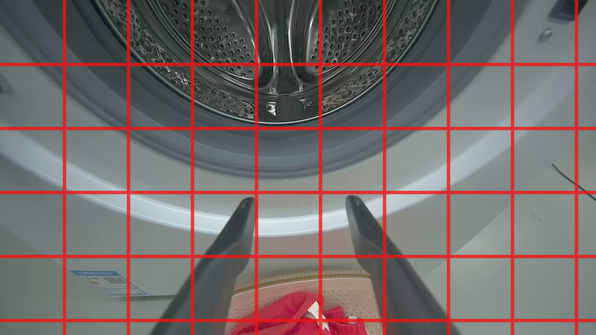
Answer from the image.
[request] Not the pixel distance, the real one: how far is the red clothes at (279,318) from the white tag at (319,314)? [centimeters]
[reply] 4.8 centimeters.
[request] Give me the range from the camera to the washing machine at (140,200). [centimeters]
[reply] 22.2 centimeters.
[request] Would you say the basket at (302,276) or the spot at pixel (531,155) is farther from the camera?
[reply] The basket at (302,276).
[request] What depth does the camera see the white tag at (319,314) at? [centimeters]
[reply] 27.4 centimeters.
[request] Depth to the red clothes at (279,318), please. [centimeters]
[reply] 26.7 centimeters.
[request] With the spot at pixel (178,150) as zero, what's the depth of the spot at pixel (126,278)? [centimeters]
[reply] 12.9 centimeters.
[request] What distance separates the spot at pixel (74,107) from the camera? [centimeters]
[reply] 16.0 centimeters.
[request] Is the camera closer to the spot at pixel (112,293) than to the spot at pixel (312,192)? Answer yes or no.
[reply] No.
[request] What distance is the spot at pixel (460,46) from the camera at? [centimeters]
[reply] 15.1 centimeters.
